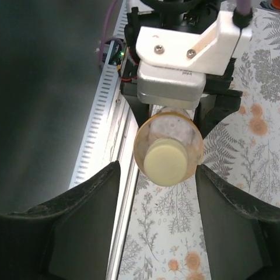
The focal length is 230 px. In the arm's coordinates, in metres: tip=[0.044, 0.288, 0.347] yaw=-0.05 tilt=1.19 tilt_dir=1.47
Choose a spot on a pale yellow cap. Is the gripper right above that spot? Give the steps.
Pale yellow cap: pixel (168, 161)
Going straight down, the gripper lands at: (157, 169)
Error right in the image ≈ 0.008 m
Error up in the image ≈ 0.005 m
Image right, in the arm's axes = (cos(yaw), sin(yaw)) = (cos(-0.05), sin(-0.05)) = (0.999, -0.050)
Image up, in the arm's axes = (-sin(yaw), cos(yaw)) = (0.050, 0.999)
Move = error right · image right + error up · image up = 0.008 · (0.999, -0.050) + 0.005 · (0.050, 0.999) = (0.008, 0.005) m
Target = tip + move = (0.044, 0.288) + (0.008, 0.005) = (0.052, 0.293) m
Length of the move = √(0.008² + 0.005²) = 0.009 m
Lined up (within 0.02 m)? 0.009 < 0.02, so yes
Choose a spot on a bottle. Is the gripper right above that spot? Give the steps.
Bottle: pixel (148, 137)
Going straight down, the gripper lands at: (157, 169)
Error right in the image ≈ -0.004 m
Error up in the image ≈ 0.030 m
Image right, in the arm's axes = (cos(yaw), sin(yaw)) = (cos(-0.05), sin(-0.05)) = (0.999, -0.050)
Image up, in the arm's axes = (-sin(yaw), cos(yaw)) = (0.050, 0.999)
Move = error right · image right + error up · image up = -0.004 · (0.999, -0.050) + 0.030 · (0.050, 0.999) = (-0.002, 0.030) m
Target = tip + move = (0.044, 0.288) + (-0.002, 0.030) = (0.042, 0.318) m
Length of the move = √((-0.002)² + 0.030²) = 0.030 m
Lined up (within 0.02 m)? 0.030 ≥ 0.02, so no
